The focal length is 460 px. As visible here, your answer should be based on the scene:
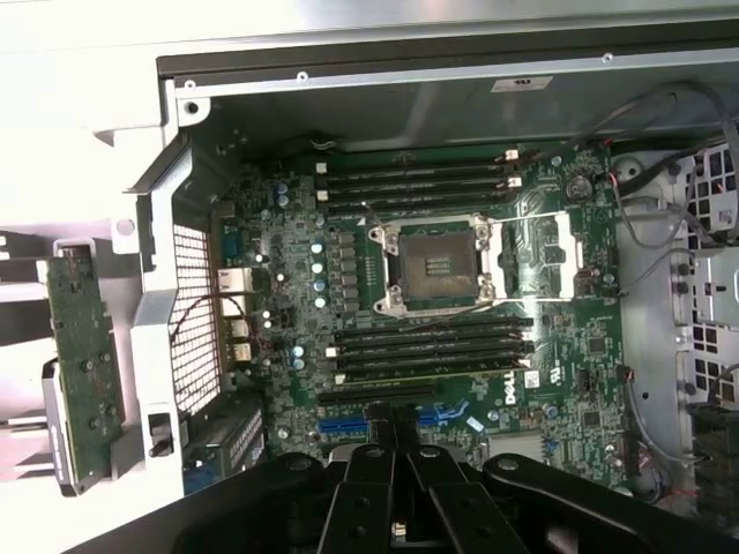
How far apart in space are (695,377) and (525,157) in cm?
22.7

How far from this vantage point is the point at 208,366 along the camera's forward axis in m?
0.294

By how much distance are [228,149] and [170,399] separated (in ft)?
0.497

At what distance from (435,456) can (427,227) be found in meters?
0.257

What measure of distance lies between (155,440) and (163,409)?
1.5 centimetres

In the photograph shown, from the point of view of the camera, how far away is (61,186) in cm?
36.5

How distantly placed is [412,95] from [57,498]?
41.3 centimetres

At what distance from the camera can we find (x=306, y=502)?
96 millimetres

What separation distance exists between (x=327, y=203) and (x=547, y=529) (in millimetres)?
282

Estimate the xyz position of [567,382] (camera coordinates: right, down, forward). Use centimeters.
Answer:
(15.7, 7.9, 35.7)

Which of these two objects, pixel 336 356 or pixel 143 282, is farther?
pixel 336 356

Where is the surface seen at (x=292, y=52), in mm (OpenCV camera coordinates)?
(-33, -101, 199)

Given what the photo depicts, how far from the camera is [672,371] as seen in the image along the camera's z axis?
37.2 cm

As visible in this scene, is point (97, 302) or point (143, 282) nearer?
point (143, 282)

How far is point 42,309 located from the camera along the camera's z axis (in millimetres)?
339

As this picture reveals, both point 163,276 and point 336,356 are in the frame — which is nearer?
point 163,276

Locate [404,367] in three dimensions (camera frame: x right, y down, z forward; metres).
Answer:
(0.028, 0.065, 0.351)

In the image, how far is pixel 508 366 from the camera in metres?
0.346

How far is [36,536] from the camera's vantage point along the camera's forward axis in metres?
0.369

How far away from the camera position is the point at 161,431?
20.3cm

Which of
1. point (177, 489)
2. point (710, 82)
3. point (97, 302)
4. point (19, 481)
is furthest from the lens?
point (19, 481)

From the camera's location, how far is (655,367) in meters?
0.371

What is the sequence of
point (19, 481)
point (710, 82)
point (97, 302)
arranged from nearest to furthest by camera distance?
1. point (710, 82)
2. point (97, 302)
3. point (19, 481)
